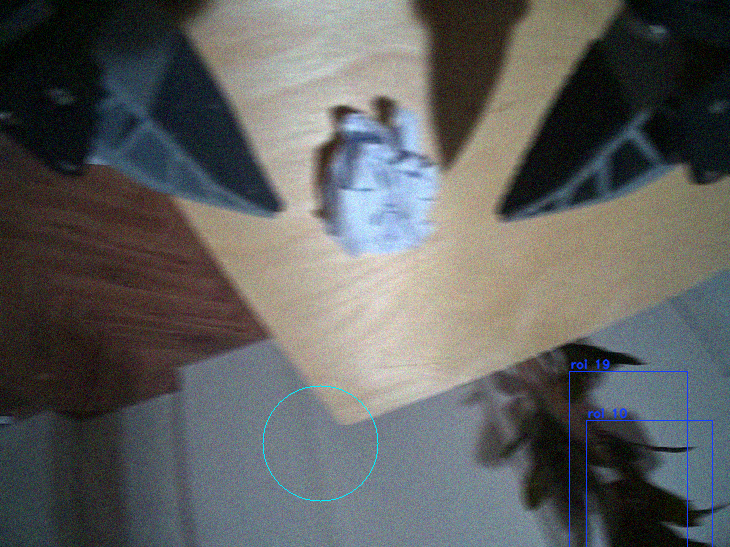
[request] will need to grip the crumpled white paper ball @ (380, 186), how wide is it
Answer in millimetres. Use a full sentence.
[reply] The crumpled white paper ball @ (380, 186) is roughly 39 mm across.
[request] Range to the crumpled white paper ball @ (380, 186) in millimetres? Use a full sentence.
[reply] Looking through the camera, the crumpled white paper ball @ (380, 186) is about 109 mm away.
